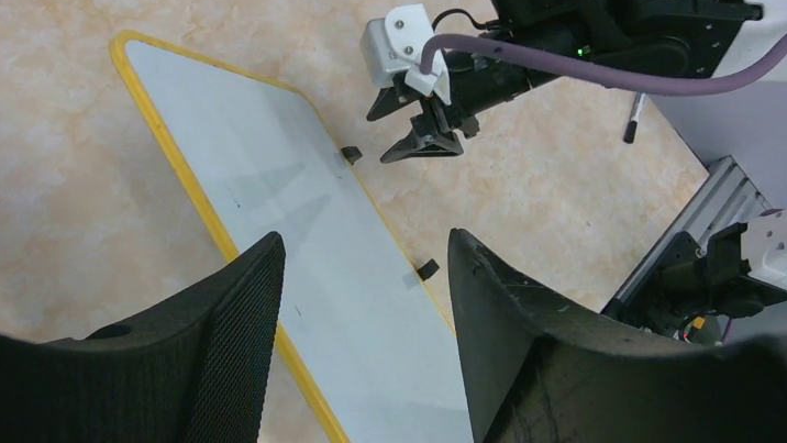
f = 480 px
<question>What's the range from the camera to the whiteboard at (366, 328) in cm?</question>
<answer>30.2 cm</answer>
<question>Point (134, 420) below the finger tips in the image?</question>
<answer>yes</answer>
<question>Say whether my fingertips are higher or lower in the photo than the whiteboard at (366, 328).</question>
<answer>higher</answer>
